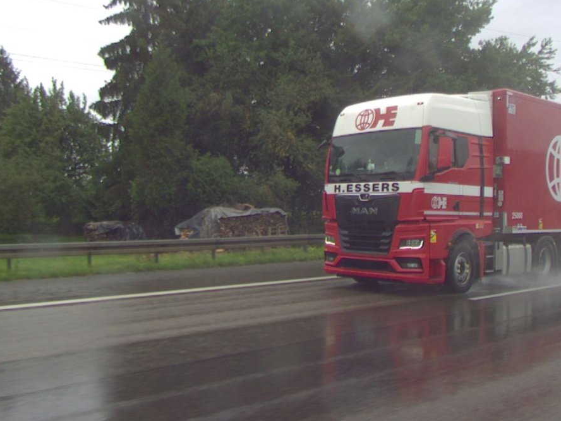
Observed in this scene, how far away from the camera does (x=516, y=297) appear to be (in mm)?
11330

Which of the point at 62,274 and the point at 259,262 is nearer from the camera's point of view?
the point at 62,274

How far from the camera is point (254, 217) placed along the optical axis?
2728 centimetres

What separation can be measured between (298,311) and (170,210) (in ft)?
82.0

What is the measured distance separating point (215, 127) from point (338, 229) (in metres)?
23.7

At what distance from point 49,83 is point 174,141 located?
85.2ft

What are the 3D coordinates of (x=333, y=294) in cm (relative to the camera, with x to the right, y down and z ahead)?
(97, 149, 1165)

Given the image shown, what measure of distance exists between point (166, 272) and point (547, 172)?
897cm

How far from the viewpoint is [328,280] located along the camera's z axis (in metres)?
13.9

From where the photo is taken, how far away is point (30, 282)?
12859 millimetres

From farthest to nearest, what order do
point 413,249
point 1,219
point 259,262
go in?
point 1,219 > point 259,262 > point 413,249

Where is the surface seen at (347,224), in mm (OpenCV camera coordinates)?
(1345, 286, 12950)

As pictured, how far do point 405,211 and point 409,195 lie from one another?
13.5 inches

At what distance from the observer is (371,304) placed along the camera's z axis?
34.5 ft

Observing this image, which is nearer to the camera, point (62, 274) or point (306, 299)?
point (306, 299)

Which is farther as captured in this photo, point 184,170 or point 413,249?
point 184,170

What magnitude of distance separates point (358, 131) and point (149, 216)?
26196 mm

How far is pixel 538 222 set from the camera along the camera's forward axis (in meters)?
14.2

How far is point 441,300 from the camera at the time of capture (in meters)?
11.3

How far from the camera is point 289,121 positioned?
31.9 metres

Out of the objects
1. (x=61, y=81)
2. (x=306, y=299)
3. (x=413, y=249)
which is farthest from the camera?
(x=61, y=81)

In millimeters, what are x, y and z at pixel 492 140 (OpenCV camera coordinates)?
(4262, -1375, 13068)

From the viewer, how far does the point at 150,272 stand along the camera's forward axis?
50.4 feet
